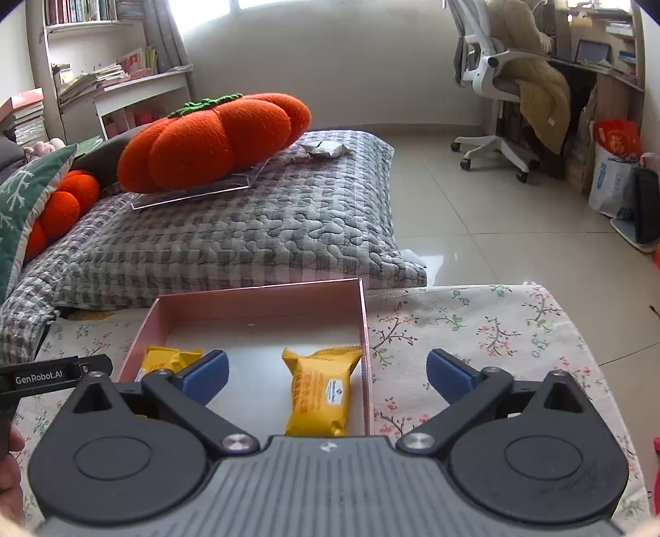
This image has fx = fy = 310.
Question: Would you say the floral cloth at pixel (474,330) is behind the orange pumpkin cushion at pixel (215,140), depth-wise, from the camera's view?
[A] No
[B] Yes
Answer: [A] No

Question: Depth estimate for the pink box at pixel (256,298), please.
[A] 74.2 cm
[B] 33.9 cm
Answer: [B] 33.9 cm

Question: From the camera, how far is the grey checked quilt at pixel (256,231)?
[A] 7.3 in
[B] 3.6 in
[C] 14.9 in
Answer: [C] 14.9 in

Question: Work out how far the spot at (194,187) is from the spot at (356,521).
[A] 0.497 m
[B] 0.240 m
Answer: [A] 0.497 m

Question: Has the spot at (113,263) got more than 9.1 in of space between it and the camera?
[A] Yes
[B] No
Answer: [A] Yes

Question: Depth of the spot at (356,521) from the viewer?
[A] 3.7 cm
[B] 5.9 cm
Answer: [A] 3.7 cm

